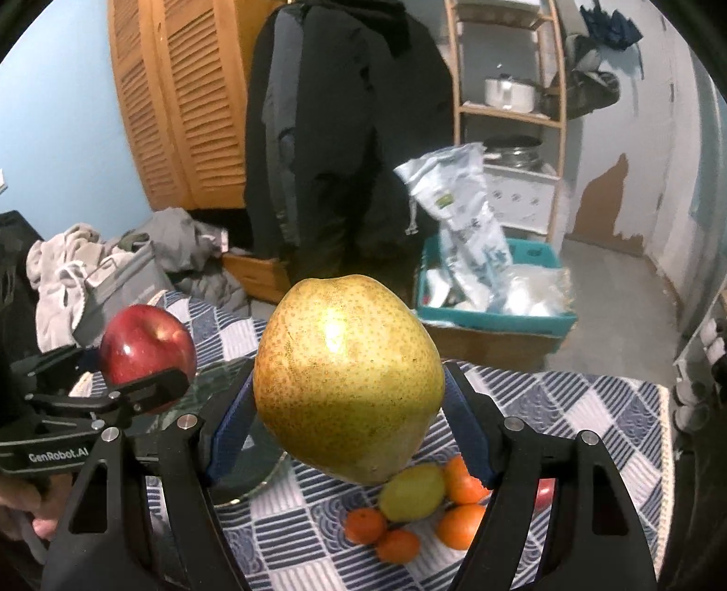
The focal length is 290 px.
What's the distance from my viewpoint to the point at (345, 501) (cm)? I'd estimate 28 cm.
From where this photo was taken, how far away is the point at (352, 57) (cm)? I'd estimate 45 cm.
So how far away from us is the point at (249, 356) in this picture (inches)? Approximately 18 in.
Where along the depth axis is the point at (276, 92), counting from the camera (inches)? The point at (276, 92) sits about 20 in away.
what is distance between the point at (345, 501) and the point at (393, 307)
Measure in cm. Best guess: 30 cm.
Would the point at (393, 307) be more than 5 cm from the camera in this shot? Yes
